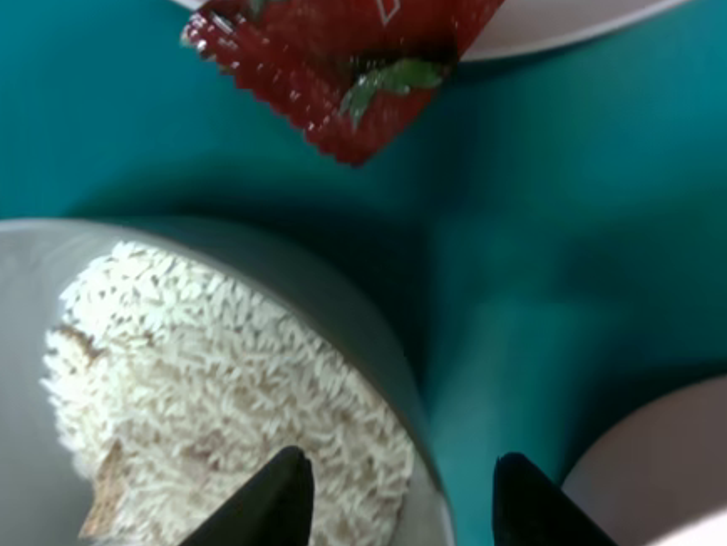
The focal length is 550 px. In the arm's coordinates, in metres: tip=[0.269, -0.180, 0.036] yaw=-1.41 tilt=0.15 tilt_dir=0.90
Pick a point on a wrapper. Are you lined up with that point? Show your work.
Wrapper: at (342, 49)
Where the gripper would land: (419, 367)
Offset right in the image ≈ -0.010 m
Offset up in the image ≈ 0.069 m
Image right, in the arm's axes = (cos(yaw), sin(yaw)) = (cos(-1.41), sin(-1.41)) = (0.160, -0.987)
Image up, in the arm's axes = (-sin(yaw), cos(yaw)) = (0.987, 0.160)
Move = offset right × image right + offset up × image up = -0.010 × (0.160, -0.987) + 0.069 × (0.987, 0.160) = (0.067, 0.021) m
New position = tip + move = (0.269, -0.180) + (0.067, 0.021) = (0.336, -0.159) m
Distance to move = √(0.067² + 0.021²) = 0.070 m
Lined up (within 0.02 m)? 0.070 ≥ 0.02, so no
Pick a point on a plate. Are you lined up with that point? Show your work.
Plate: at (555, 14)
Where the gripper would land: (419, 367)
Offset right in the image ≈ 0.023 m
Offset up in the image ≈ 0.076 m
Image right, in the arm's axes = (cos(yaw), sin(yaw)) = (cos(-1.41), sin(-1.41)) = (0.160, -0.987)
Image up, in the arm's axes = (-sin(yaw), cos(yaw)) = (0.987, 0.160)
Move = offset right × image right + offset up × image up = 0.023 × (0.160, -0.987) + 0.076 × (0.987, 0.160) = (0.079, -0.011) m
New position = tip + move = (0.269, -0.180) + (0.079, -0.011) = (0.348, -0.191) m
Distance to move = √(0.079² + (-0.011)²) = 0.080 m
Lined up (within 0.02 m)? 0.080 ≥ 0.02, so no
